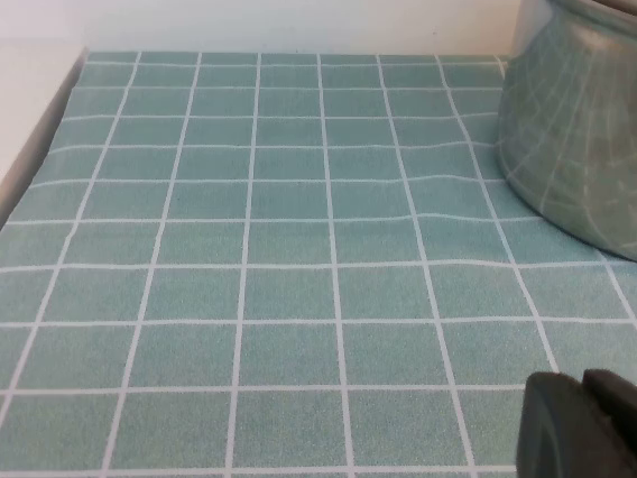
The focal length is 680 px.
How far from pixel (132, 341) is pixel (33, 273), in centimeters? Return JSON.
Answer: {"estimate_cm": 8.0}
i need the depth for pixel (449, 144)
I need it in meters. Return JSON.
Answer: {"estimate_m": 0.475}
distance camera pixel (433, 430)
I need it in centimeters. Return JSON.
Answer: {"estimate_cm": 29.2}
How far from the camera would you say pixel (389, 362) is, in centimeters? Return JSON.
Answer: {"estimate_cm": 32.1}
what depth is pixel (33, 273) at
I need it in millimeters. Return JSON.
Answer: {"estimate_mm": 365}
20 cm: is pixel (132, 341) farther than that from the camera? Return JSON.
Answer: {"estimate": true}
